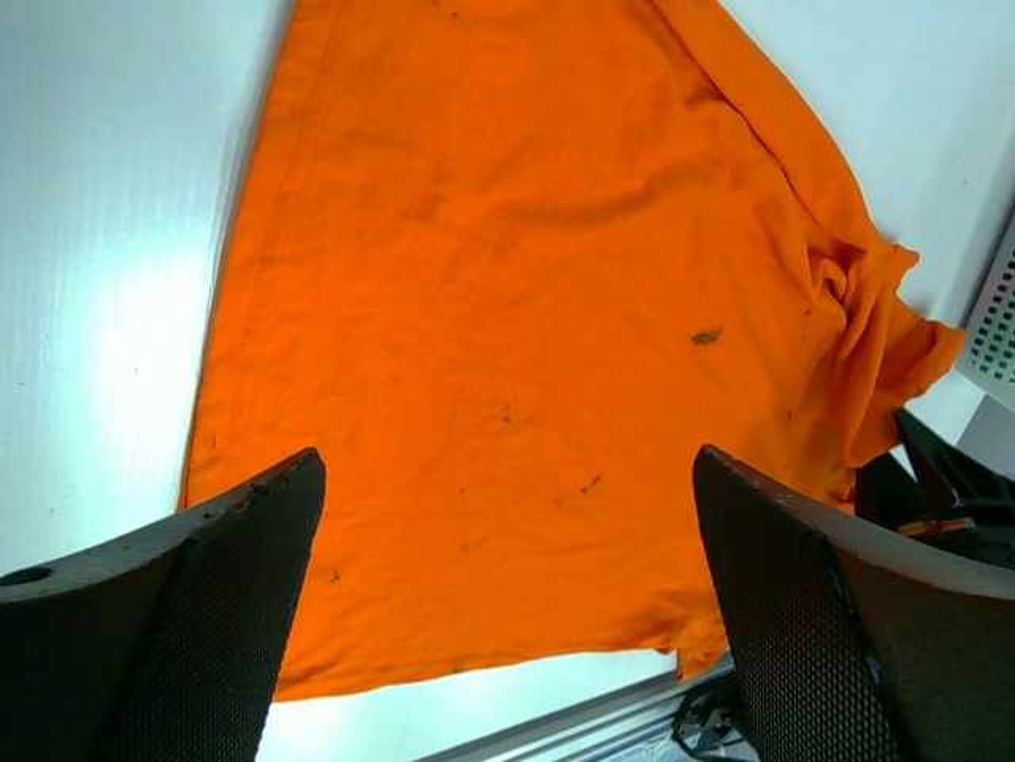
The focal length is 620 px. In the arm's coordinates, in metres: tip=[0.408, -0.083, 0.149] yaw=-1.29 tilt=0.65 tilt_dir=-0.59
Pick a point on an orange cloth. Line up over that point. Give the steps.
Orange cloth: at (555, 246)
Going straight down, the gripper lands at: (353, 312)
Gap right in the image ≈ 0.096 m
Gap up in the image ≈ 0.011 m
Image right, in the arm's axes = (cos(yaw), sin(yaw)) = (cos(-1.29), sin(-1.29)) = (0.277, -0.961)
Image up, in the arm's axes = (-sin(yaw), cos(yaw)) = (0.961, 0.277)
Move = gap right × image right + gap up × image up = 0.096 × (0.277, -0.961) + 0.011 × (0.961, 0.277) = (0.037, -0.089) m
New position = tip + move = (0.408, -0.083) + (0.037, -0.089) = (0.445, -0.172) m
Distance to move = √(0.037² + (-0.089)²) = 0.096 m
Lined up before moving (within 0.02 m)? 0.096 ≥ 0.02, so no
